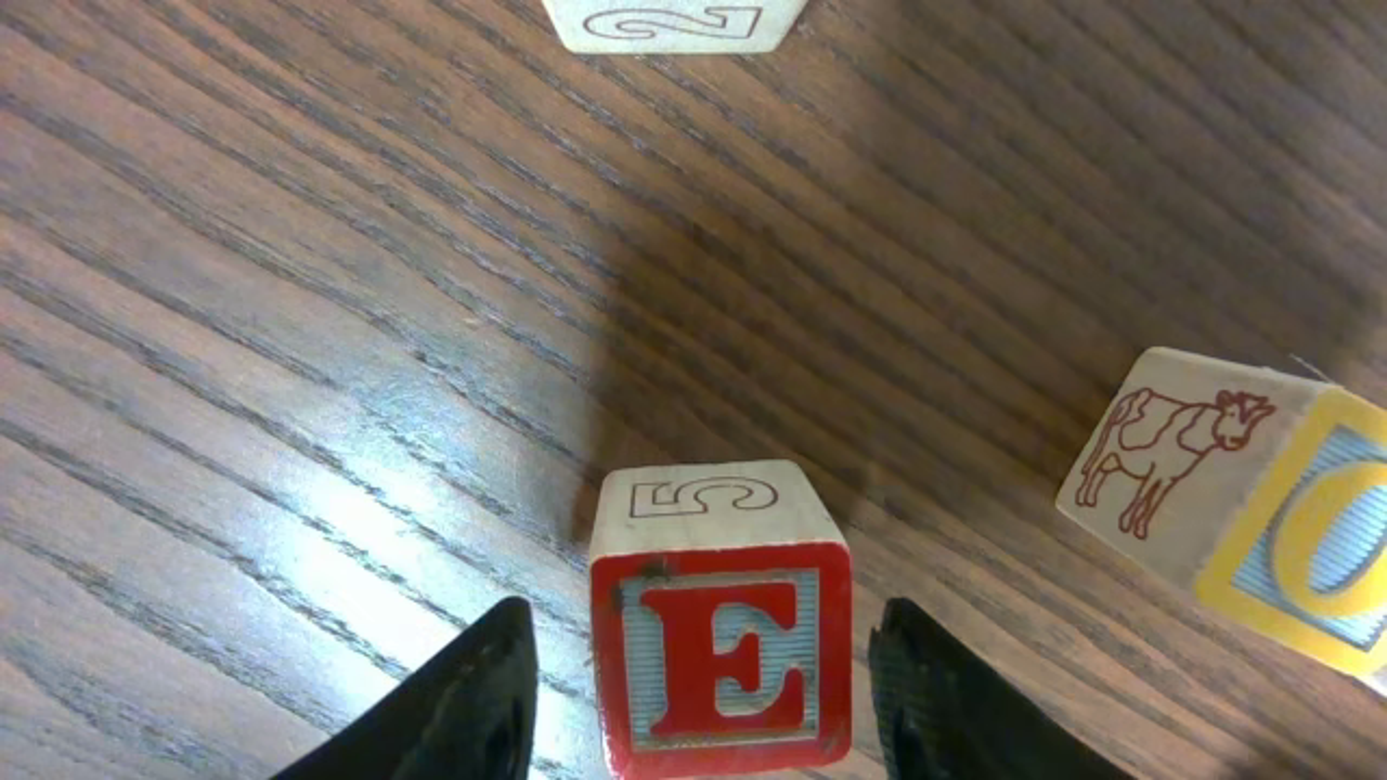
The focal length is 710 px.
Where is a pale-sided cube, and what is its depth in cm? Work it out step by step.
Location: (720, 551)
Opposite edges: (595, 625), (848, 612)
Apparent size = sqrt((848 - 595)**2 + (625 - 612)**2) = 253 px
Physical size ~ 2.9 cm
Depth = focal length * physical size / apparent size = 710 * 2.9 / 253 = 8.1 cm
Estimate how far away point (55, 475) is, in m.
0.10
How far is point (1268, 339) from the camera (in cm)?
10.9
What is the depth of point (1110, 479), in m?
0.10
